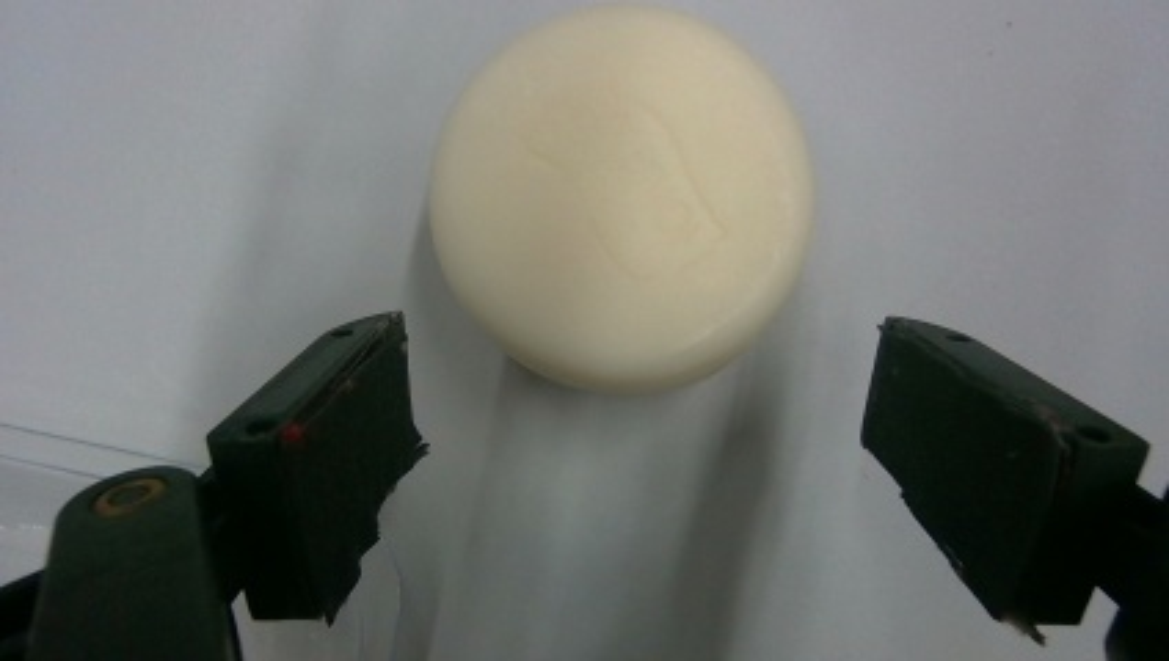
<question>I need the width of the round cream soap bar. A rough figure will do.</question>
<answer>roughly 6 centimeters</answer>
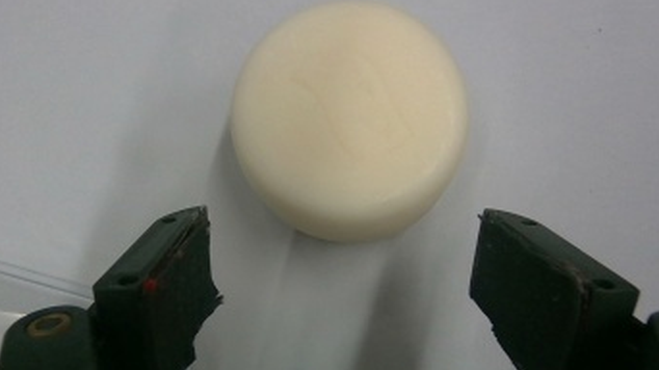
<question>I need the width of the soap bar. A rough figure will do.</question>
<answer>roughly 6 centimeters</answer>
